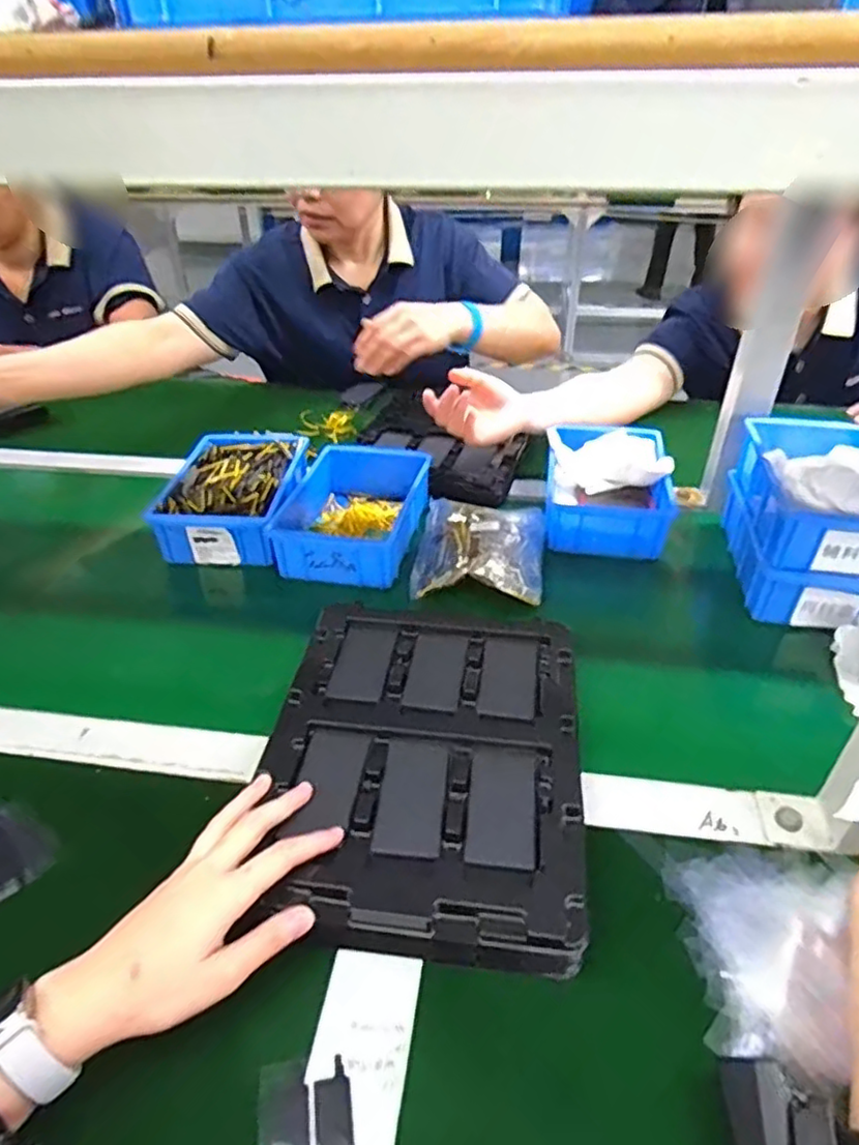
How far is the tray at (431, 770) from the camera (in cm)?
49.4
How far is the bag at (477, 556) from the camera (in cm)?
71.3
